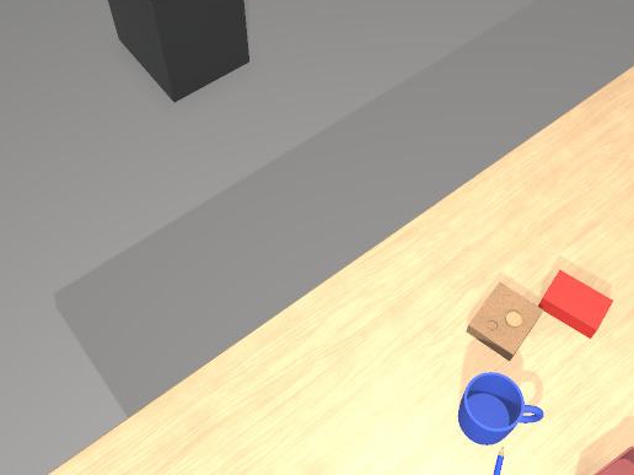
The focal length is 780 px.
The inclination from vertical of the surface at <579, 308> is 89 deg.
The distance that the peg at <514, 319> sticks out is 0.006 metres.
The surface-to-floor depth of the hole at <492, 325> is 0.003 metres.
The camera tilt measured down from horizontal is 60 deg.
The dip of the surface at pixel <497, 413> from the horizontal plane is 0 deg.
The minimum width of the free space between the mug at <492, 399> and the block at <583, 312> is 0.156 metres.
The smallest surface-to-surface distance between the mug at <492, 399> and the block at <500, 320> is 0.057 metres.
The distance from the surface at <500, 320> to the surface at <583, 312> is 0.120 metres.
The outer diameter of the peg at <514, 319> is 0.023 metres.
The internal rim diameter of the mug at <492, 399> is 0.071 metres.
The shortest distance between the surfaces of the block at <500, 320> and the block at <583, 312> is 0.012 metres.
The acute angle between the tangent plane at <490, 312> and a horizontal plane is 0 deg.
